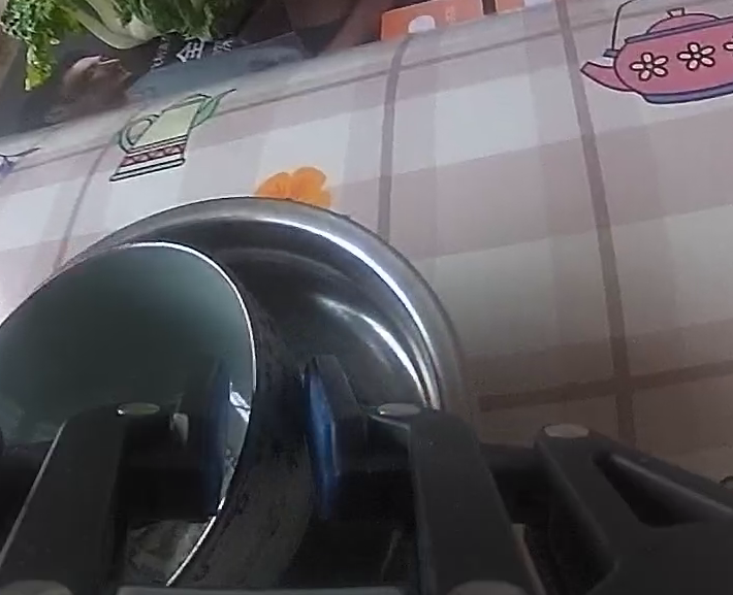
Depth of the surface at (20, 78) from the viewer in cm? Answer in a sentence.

The surface at (20, 78) sits about 51 cm away.

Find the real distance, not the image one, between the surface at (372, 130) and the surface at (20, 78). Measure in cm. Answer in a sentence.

It's about 35 cm.

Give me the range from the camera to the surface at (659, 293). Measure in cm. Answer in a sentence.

The depth is 22 cm.

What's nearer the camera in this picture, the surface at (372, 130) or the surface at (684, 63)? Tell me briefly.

Going with the surface at (684, 63).

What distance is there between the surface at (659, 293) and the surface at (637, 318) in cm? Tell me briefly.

Roughly 1 cm.

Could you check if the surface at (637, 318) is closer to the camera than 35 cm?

yep

